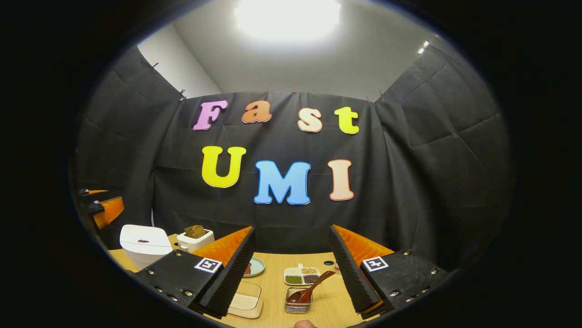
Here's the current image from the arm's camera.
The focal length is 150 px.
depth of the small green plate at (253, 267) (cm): 52.4
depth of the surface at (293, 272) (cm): 50.4
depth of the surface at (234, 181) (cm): 91.2
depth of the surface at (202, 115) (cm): 100.3
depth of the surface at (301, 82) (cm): 219.5
